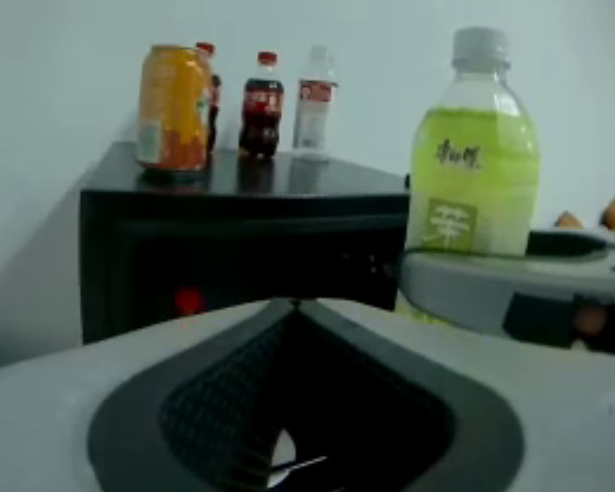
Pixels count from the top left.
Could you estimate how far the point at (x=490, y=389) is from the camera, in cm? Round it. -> 7 centimeters
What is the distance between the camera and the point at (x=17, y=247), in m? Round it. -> 0.53 meters
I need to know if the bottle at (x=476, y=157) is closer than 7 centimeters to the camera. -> no
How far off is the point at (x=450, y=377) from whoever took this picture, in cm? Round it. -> 8 centimeters
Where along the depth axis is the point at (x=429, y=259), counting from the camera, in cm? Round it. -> 15 centimeters
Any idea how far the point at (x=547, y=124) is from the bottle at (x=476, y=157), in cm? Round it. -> 140 centimeters
